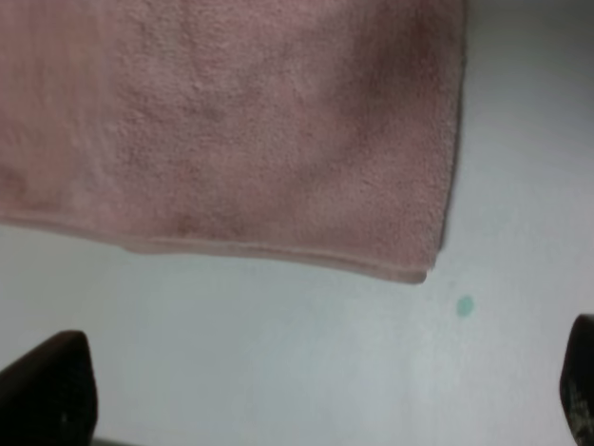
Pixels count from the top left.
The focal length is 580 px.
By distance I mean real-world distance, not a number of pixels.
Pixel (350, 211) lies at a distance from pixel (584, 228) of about nine centimetres.
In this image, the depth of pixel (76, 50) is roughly twenty-six centimetres.
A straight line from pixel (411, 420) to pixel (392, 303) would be five centimetres long.
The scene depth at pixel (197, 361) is twenty-eight centimetres.
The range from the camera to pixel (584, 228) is twenty-one centimetres.
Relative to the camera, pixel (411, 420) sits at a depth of twenty-five centimetres.
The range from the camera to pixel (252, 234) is twenty-five centimetres.
